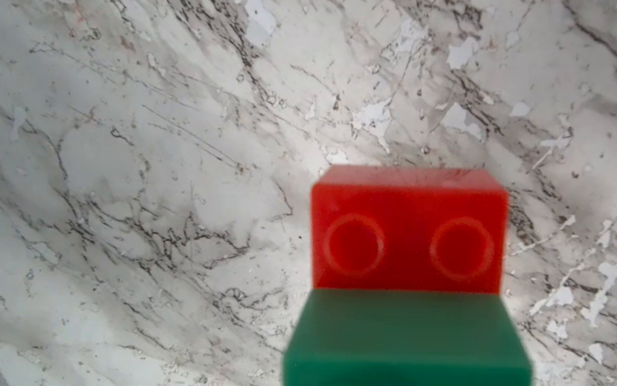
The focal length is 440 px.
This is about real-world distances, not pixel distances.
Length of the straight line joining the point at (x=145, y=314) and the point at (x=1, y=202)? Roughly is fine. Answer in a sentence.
Measured point to point, the point at (x=145, y=314) and the point at (x=1, y=202) are 3 inches apart.
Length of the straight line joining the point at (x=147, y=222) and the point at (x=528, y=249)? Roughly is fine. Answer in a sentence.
Measured point to point, the point at (x=147, y=222) and the point at (x=528, y=249) are 7 inches apart.
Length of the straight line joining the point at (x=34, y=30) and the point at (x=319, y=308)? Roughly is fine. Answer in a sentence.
Measured point to point, the point at (x=34, y=30) and the point at (x=319, y=308) are 8 inches apart.
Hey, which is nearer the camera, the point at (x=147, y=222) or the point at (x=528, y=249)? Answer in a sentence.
Of the point at (x=147, y=222) and the point at (x=528, y=249), the camera is closer to the point at (x=528, y=249).
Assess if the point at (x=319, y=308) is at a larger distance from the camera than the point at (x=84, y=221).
no
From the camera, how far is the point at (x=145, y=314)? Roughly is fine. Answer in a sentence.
In this image, the depth of the point at (x=145, y=314) is roughly 9 inches.
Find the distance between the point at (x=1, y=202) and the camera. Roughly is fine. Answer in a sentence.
From the look of it, the point at (x=1, y=202) is 9 inches from the camera.
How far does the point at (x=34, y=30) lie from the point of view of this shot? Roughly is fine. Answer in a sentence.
The camera is separated from the point at (x=34, y=30) by 8 inches.
